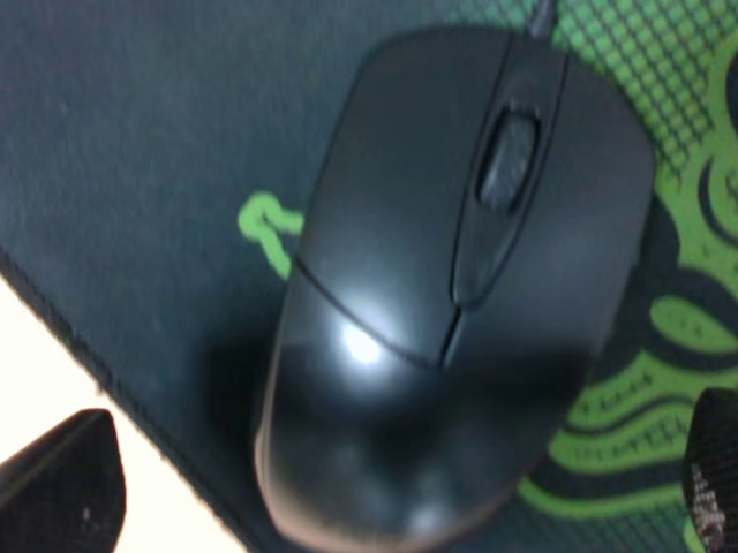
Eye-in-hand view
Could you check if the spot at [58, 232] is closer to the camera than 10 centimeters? No
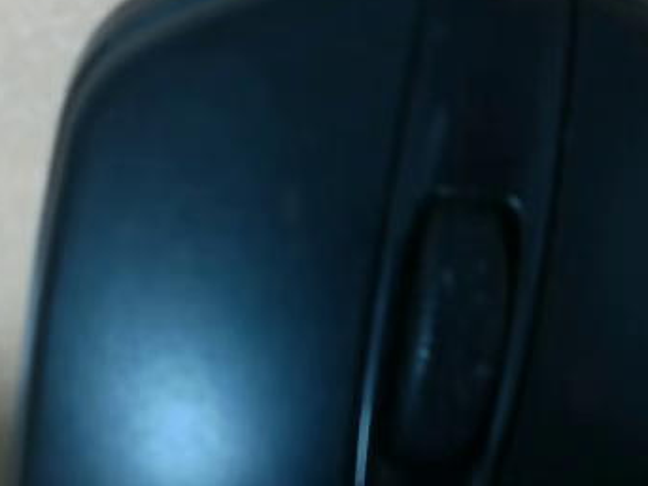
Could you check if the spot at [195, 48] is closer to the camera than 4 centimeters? No
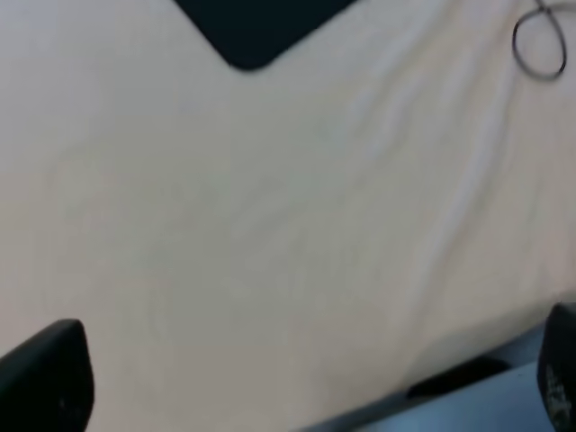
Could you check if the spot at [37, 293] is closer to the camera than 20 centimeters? No
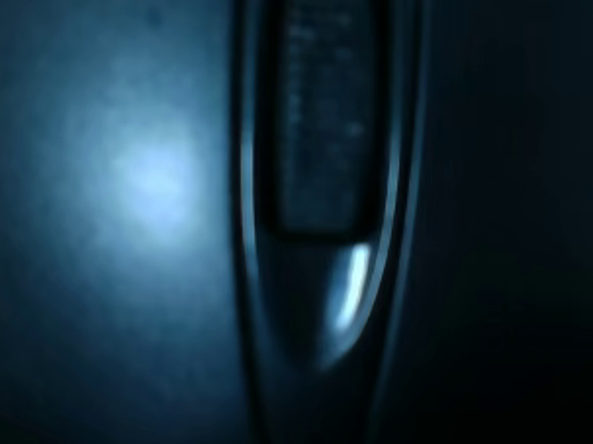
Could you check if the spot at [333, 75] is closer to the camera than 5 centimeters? No
